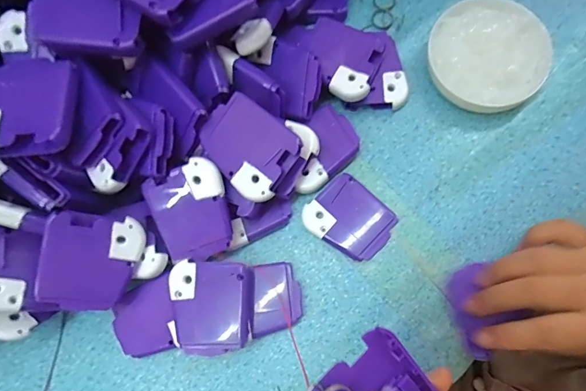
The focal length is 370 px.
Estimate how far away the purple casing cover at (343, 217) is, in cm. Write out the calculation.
Endpoints: (319, 192), (381, 248)
True size: about 6.3 cm
Apparent size = sqrt((381 - 319)^2 + (248 - 192)^2) = 84 px
Distance from the camera = focal length * true size / apparent size = 370 * 6.3 / 84 = 27.8 cm
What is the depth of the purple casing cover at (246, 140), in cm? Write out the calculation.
Endpoints: (215, 108), (290, 189)
True size: about 7.3 cm
Apparent size = sqrt((290 - 215)^2 + (189 - 108)^2) = 110 px
Distance from the camera = focal length * true size / apparent size = 370 * 7.3 / 110 = 24.6 cm
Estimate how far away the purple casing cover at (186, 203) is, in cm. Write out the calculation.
Endpoints: (175, 168), (213, 256)
True size: about 6.4 cm
Apparent size = sqrt((213 - 175)^2 + (256 - 168)^2) = 96 px
Distance from the camera = focal length * true size / apparent size = 370 * 6.4 / 96 = 24.7 cm
